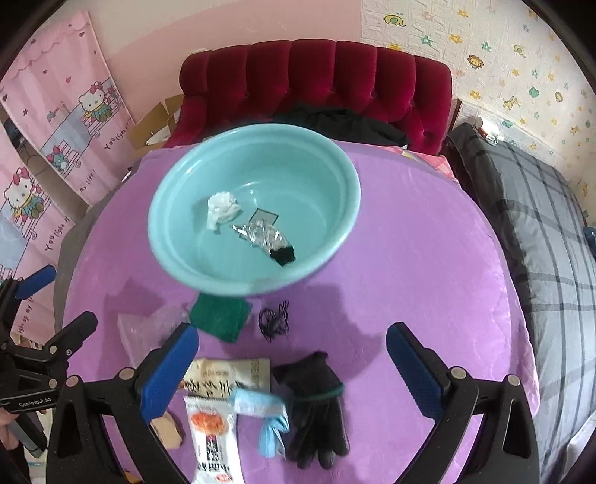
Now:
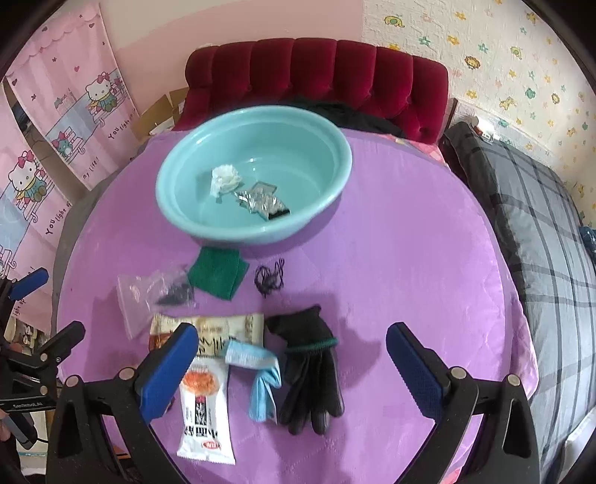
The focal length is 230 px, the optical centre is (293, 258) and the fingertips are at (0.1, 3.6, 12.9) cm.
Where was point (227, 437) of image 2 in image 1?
[239, 471]
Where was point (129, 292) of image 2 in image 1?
[131, 333]
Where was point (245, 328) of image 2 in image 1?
[251, 374]
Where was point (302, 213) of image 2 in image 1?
[308, 262]
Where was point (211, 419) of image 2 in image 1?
[223, 456]
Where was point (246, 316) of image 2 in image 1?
[252, 361]
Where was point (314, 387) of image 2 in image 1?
[321, 430]
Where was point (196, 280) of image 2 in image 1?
[198, 322]
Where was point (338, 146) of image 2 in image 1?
[345, 173]
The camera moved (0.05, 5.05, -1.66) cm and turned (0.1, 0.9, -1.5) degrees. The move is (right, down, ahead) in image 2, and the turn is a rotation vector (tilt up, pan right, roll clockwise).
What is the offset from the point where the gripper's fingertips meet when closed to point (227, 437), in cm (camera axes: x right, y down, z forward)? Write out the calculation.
Match in image 1: (239, 471)
Lens distortion: too large to triangulate
Estimated depth ≈ 19.8 cm
Right of the camera ≈ -7.7 cm
Down from the camera ≈ 20.8 cm
From the fingertips = (right, down, depth) - fingertips = (-7.7, 20.8, 19.8) - (0.1, 3.6, 12.9) = (-7.8, 17.2, 6.9) cm
Is that point where the fingertips would close? no
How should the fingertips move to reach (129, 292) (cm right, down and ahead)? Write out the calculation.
Match in image 1: (131, 333)
Lens distortion: too large to triangulate
Estimated depth ≈ 25.9 cm
Right of the camera ≈ -23.1 cm
Down from the camera ≈ 4.8 cm
From the fingertips = (right, down, depth) - fingertips = (-23.1, 4.8, 25.9) - (0.1, 3.6, 12.9) = (-23.2, 1.2, 13.0) cm
Is that point where the fingertips would close? no
